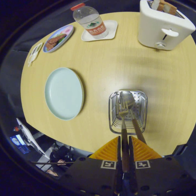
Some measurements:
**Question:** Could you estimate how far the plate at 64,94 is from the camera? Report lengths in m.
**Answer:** 0.324 meters.

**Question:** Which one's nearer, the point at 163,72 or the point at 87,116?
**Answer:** The point at 163,72.

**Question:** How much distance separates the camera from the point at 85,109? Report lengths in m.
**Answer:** 0.303 meters.

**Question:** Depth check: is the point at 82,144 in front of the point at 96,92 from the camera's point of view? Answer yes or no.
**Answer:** No.

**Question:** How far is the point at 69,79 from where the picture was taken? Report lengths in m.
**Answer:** 0.304 meters.

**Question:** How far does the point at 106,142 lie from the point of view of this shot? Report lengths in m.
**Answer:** 0.295 meters.

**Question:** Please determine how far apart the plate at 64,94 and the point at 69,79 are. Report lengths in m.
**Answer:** 0.066 meters.

